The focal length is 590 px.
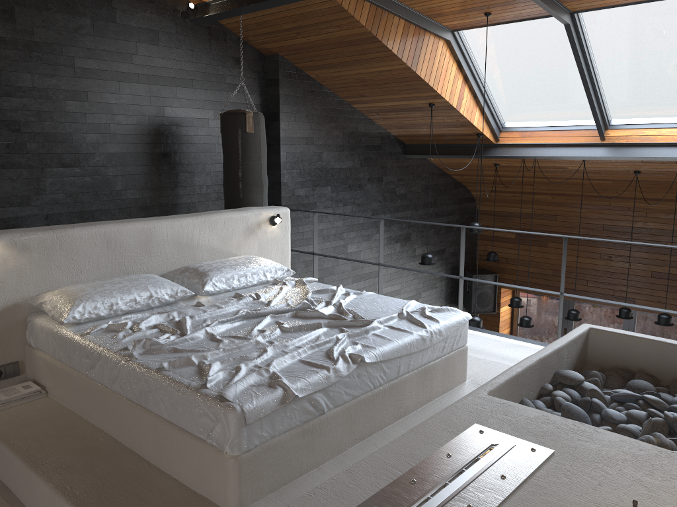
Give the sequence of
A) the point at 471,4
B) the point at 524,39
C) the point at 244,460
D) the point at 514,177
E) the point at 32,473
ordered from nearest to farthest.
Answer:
1. the point at 244,460
2. the point at 32,473
3. the point at 471,4
4. the point at 524,39
5. the point at 514,177

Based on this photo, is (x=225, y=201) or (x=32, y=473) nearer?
(x=32, y=473)

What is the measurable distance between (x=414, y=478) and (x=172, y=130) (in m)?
4.77

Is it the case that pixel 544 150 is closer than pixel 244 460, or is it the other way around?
pixel 244 460

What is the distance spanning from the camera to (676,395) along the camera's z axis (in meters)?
2.90

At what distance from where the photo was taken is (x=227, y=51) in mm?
6175

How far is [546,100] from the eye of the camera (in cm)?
682

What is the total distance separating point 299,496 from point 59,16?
4388 mm

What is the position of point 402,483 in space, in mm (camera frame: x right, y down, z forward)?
(197, 708, 1793)

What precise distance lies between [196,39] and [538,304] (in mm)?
7222

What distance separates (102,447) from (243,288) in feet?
5.11

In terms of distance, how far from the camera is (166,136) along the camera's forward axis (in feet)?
18.8

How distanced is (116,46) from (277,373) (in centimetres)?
400

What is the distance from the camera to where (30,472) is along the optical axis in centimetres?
257

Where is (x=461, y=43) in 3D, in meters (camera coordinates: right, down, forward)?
(1.38, -2.34, 6.55)

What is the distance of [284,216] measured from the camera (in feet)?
16.3

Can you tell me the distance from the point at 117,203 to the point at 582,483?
471 centimetres

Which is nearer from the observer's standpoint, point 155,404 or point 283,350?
point 155,404

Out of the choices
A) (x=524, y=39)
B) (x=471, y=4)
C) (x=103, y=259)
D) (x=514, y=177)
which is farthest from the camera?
(x=514, y=177)

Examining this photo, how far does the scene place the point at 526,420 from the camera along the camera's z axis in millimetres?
2214

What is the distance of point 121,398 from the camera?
277cm

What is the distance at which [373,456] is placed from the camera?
77.3 inches

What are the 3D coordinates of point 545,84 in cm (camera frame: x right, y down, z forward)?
(234, -190, 663)
